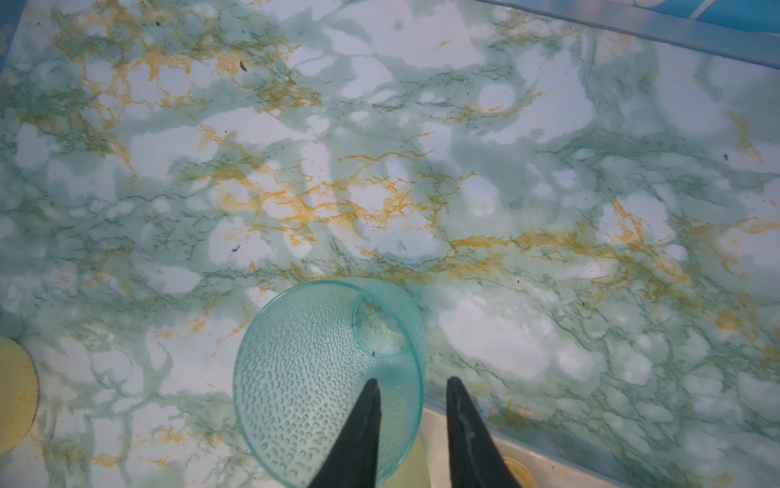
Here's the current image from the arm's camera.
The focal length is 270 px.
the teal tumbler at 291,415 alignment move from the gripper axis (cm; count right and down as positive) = (-5.6, +4.1)
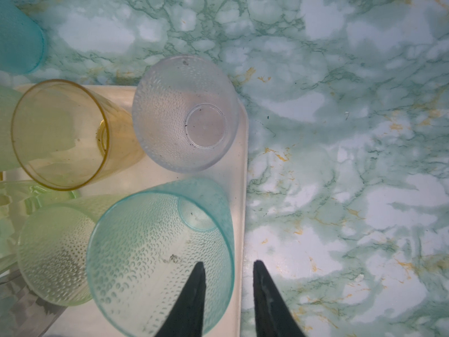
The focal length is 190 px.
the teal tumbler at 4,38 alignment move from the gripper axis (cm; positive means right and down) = (-20.2, -10.5)
